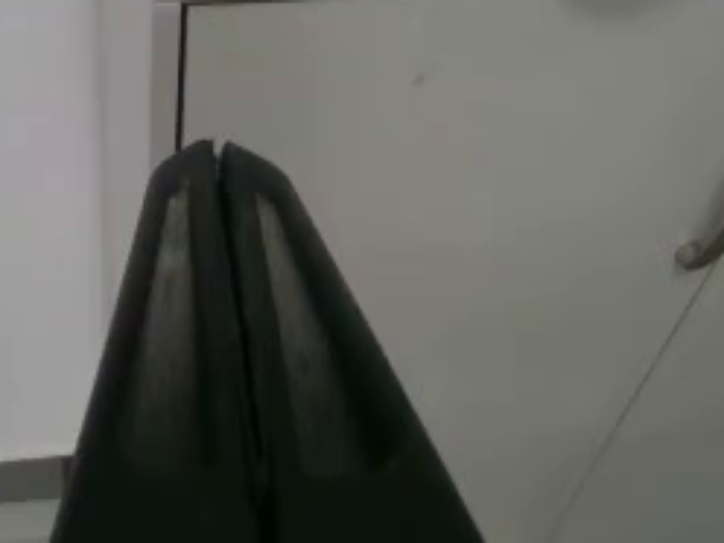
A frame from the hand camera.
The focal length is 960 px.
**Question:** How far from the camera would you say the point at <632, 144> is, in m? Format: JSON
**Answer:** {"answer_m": 0.423}

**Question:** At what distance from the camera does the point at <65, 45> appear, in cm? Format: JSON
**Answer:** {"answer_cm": 63.5}

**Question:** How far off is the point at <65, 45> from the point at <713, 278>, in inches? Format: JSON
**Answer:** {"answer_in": 16.6}

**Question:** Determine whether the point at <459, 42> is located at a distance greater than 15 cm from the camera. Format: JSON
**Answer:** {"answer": true}

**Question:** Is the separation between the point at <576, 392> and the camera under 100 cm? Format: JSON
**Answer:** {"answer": true}

